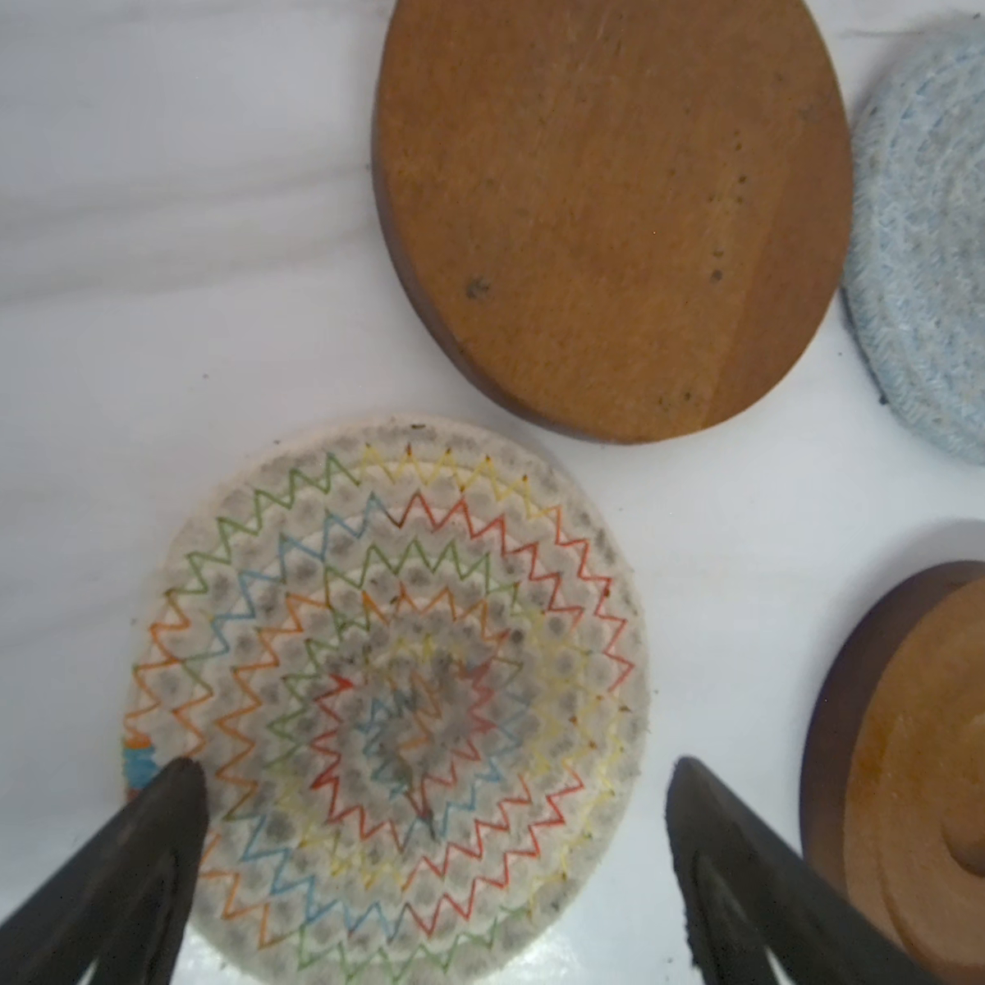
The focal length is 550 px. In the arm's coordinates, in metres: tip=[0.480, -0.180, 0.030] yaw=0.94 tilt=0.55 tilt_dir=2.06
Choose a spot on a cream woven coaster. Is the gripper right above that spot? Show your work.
Cream woven coaster: pixel (389, 648)
Going straight down, the gripper lands at: (426, 768)
Offset right in the picture ≈ -0.007 m
Offset up in the picture ≈ 0.022 m
Picture right, in the arm's axes = (cos(yaw), sin(yaw)) = (cos(0.94), sin(0.94)) = (0.590, 0.808)
Picture up, in the arm's axes = (-sin(yaw), cos(yaw)) = (-0.808, 0.590)
Move = offset right × picture right + offset up × picture up = -0.007 × (0.590, 0.808) + 0.022 × (-0.808, 0.590) = (-0.022, 0.007) m
Target = tip + move = (0.480, -0.180) + (-0.022, 0.007) = (0.458, -0.173) m
Length of the move = √((-0.022)² + 0.007²) = 0.023 m
Lined up (within 0.02 m)? 0.023 ≥ 0.02, so no
